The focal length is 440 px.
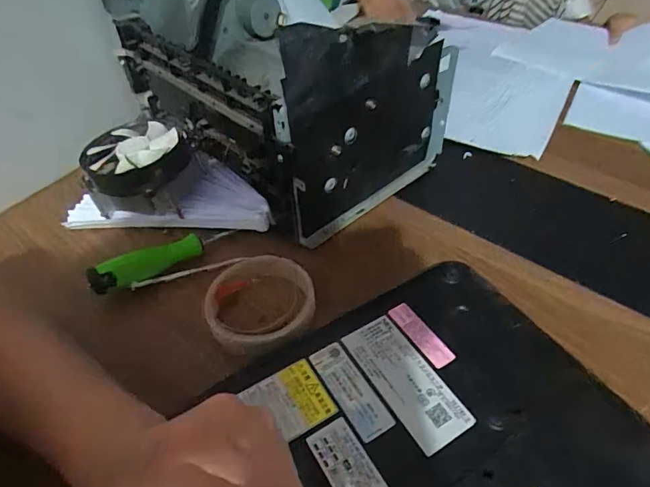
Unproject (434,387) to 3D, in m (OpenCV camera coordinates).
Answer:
(0.071, 0.093, 0.281)

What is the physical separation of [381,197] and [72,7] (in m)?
0.416

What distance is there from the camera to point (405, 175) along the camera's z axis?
490mm

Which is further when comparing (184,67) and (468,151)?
(468,151)

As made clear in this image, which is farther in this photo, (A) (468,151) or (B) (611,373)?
(A) (468,151)

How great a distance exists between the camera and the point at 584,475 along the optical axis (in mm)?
241

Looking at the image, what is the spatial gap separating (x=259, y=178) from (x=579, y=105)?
0.455 m

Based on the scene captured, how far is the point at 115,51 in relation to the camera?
19.81 inches

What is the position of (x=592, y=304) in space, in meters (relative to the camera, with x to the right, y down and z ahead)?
(0.226, 0.051, 0.361)

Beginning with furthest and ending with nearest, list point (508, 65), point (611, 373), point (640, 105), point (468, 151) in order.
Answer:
point (508, 65), point (640, 105), point (468, 151), point (611, 373)

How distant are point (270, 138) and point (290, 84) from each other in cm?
5.2

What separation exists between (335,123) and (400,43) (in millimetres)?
84

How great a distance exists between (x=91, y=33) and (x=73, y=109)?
0.130 metres

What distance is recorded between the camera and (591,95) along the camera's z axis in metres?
0.613

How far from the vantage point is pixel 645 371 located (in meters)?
0.320

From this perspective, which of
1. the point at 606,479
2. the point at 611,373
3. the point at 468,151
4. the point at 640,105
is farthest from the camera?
the point at 640,105

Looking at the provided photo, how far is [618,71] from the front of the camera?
64.9cm

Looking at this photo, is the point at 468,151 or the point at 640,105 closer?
the point at 468,151

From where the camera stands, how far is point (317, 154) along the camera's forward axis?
1.198ft

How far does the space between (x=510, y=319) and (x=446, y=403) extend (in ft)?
0.282

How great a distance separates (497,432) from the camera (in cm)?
26.2

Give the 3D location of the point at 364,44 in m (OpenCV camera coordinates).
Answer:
(0.031, -0.153, 0.342)

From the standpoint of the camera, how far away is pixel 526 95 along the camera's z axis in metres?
0.627
